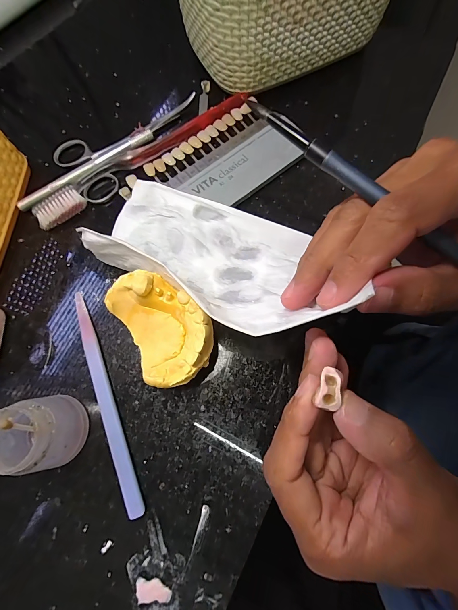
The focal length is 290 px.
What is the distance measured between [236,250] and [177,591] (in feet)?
0.645

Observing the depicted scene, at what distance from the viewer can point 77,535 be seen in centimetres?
16.0

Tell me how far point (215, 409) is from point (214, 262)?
95mm

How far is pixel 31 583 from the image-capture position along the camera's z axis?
0.154 meters

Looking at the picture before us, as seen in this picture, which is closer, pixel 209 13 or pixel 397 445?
pixel 397 445

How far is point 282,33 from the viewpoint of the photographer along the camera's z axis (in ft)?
0.667

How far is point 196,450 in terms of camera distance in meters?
0.171

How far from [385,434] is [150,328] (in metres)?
0.132

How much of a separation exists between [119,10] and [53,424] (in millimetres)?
505

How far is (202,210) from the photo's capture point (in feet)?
0.686

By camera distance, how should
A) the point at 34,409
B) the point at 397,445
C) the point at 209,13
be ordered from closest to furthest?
the point at 397,445 < the point at 34,409 < the point at 209,13

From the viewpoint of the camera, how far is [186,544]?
157mm

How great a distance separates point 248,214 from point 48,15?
321mm

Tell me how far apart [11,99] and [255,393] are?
1.607 ft

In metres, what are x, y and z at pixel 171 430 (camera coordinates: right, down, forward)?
(-0.034, 0.075, 0.174)

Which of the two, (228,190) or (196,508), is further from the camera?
(228,190)

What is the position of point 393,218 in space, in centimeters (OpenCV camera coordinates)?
(6.1, -3.2, 10.8)

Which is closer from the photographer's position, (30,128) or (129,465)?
(129,465)

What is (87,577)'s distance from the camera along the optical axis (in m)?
0.154

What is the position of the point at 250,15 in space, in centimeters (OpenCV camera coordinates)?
(1.4, -18.6, 18.7)

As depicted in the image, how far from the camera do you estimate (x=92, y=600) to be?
15.1cm

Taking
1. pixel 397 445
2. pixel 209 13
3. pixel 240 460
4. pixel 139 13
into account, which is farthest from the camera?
pixel 139 13

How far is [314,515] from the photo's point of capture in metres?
0.125
